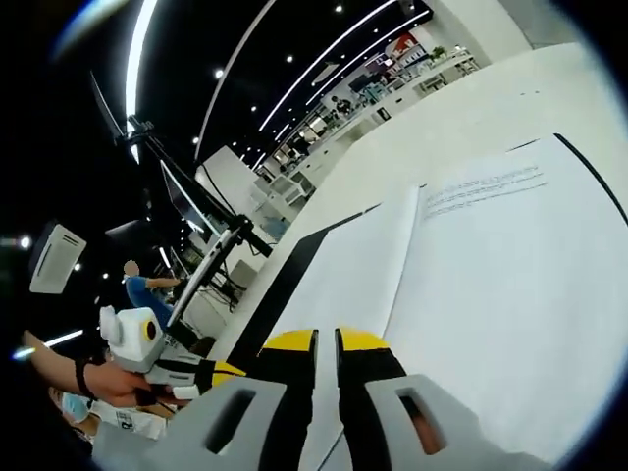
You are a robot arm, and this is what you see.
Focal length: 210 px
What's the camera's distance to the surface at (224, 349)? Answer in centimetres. 33.4 centimeters
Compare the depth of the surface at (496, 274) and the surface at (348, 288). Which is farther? the surface at (348, 288)
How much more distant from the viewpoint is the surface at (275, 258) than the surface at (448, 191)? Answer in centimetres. 33.4 centimeters
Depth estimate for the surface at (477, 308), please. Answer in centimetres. 8.8 centimeters
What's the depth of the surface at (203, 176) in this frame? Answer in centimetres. 398.5 centimeters
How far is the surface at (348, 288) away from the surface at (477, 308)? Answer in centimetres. 12.9 centimeters
